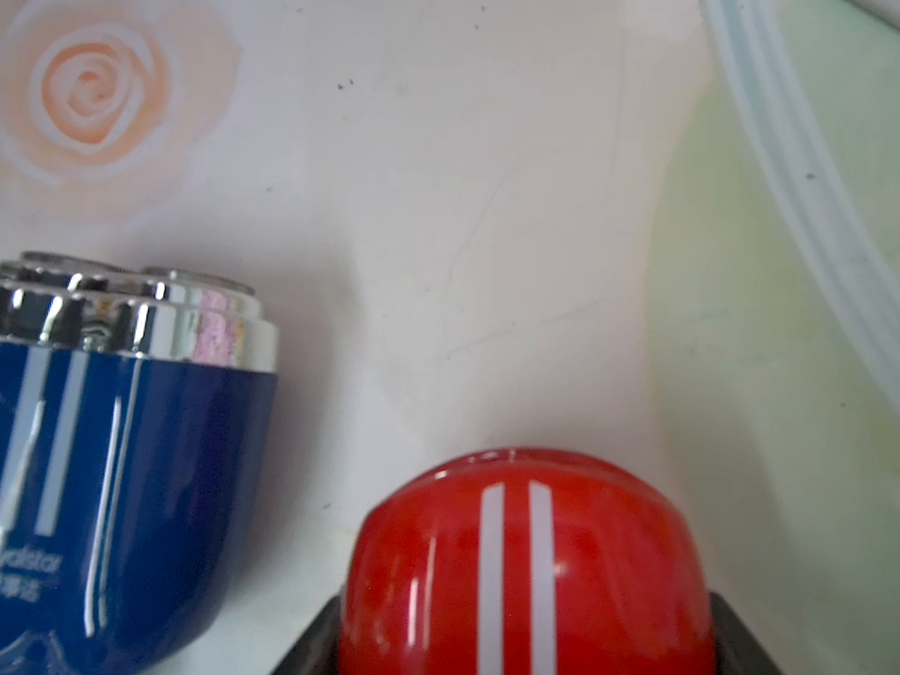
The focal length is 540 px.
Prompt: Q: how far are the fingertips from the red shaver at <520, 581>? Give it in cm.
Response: 3.1

